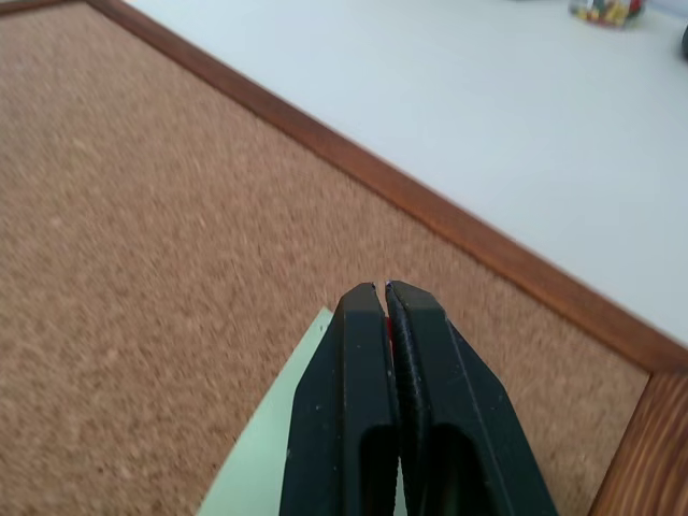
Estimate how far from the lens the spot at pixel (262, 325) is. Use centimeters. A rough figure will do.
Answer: 13 centimeters
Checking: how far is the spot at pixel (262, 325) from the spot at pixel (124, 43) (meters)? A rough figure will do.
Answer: 0.20 meters
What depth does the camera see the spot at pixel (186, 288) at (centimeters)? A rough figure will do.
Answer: 14 centimeters
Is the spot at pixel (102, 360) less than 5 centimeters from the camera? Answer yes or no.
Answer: no
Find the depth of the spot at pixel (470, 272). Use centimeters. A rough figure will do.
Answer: 15 centimeters
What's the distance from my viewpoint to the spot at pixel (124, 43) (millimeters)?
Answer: 235 millimeters
